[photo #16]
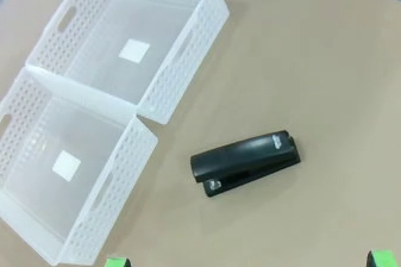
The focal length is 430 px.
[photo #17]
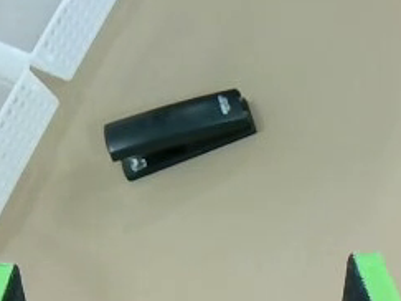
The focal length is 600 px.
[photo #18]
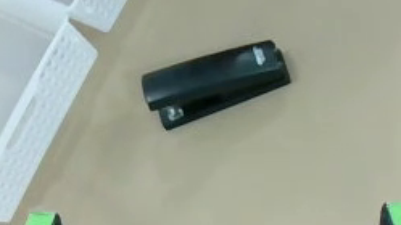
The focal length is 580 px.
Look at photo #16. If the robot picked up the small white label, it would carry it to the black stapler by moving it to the right in the frame.
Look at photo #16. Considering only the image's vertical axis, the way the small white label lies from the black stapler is up.
